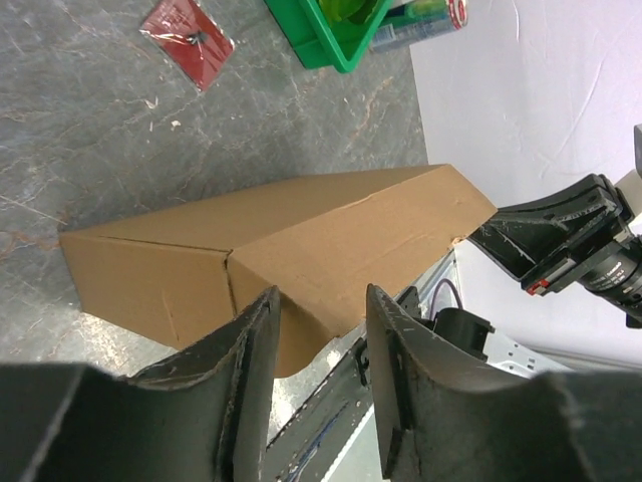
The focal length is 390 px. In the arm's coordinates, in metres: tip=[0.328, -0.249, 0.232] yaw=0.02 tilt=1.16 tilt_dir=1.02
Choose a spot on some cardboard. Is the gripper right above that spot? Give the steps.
Cardboard: pixel (168, 275)
Where the gripper would land: (295, 291)
Gap right in the image ≈ -0.012 m
Gap up in the image ≈ 0.004 m
Image right, in the arm's axes = (cos(yaw), sin(yaw)) = (cos(0.02), sin(0.02)) = (1.000, 0.020)
Image up, in the arm's axes = (-sin(yaw), cos(yaw)) = (-0.020, 1.000)
Move = gap right * image right + gap up * image up = -0.012 * (1.000, 0.020) + 0.004 * (-0.020, 1.000) = (-0.012, 0.004) m
Target = tip + move = (0.328, -0.249) + (-0.012, 0.004) = (0.316, -0.245) m
Distance to move = sqrt((-0.012)^2 + 0.004^2) = 0.013 m
Lined up (within 0.02 m)? 0.013 < 0.02, so yes
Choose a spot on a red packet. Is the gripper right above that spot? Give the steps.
Red packet: pixel (188, 35)
Where the gripper would land: (295, 291)
Gap right in the image ≈ 0.073 m, ignoring height (the point only appears left of the landing spot because of the viewpoint)
Gap up in the image ≈ 0.205 m
Image right, in the arm's axes = (cos(yaw), sin(yaw)) = (cos(0.02), sin(0.02)) = (1.000, 0.020)
Image up, in the arm's axes = (-sin(yaw), cos(yaw)) = (-0.020, 1.000)
Move = gap right * image right + gap up * image up = 0.073 * (1.000, 0.020) + 0.205 * (-0.020, 1.000) = (0.069, 0.206) m
Target = tip + move = (0.328, -0.249) + (0.069, 0.206) = (0.397, -0.043) m
Distance to move = sqrt(0.069^2 + 0.206^2) = 0.217 m
Lined up (within 0.02 m)? 0.217 >= 0.02, so no
